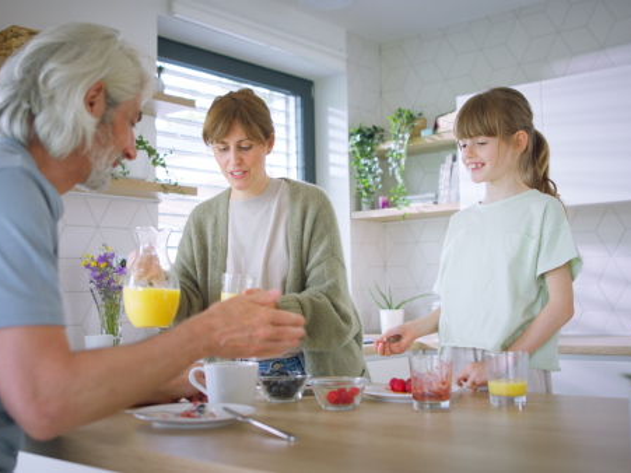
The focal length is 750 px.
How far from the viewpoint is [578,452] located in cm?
99

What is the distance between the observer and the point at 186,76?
390 cm

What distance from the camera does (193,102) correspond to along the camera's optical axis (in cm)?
331

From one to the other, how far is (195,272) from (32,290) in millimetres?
1277

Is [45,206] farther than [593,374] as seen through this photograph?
No

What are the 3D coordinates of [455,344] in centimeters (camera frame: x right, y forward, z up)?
(38, 204, -29)

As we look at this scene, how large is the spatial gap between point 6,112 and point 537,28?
3566 millimetres

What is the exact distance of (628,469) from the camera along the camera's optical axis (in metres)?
0.90

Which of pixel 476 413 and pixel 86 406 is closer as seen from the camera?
pixel 86 406

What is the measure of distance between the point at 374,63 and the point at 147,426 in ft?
12.5

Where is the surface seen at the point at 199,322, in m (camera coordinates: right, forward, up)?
(-0.16, 1.05, -0.12)

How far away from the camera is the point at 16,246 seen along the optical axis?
928 millimetres

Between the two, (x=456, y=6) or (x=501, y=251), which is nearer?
(x=501, y=251)

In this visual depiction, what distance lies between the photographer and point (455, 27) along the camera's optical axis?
4452 millimetres

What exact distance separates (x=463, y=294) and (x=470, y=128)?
453 millimetres

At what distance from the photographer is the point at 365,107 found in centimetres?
465

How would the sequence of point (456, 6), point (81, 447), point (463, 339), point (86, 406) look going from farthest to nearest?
point (456, 6)
point (463, 339)
point (81, 447)
point (86, 406)

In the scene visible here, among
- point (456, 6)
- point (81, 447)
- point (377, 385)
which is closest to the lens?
point (81, 447)

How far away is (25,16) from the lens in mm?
2946

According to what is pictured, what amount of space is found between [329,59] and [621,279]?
199cm

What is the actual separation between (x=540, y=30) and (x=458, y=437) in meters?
3.48

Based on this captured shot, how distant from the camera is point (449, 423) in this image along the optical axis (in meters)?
1.24

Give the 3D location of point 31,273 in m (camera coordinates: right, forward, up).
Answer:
(-0.35, 0.93, -0.05)
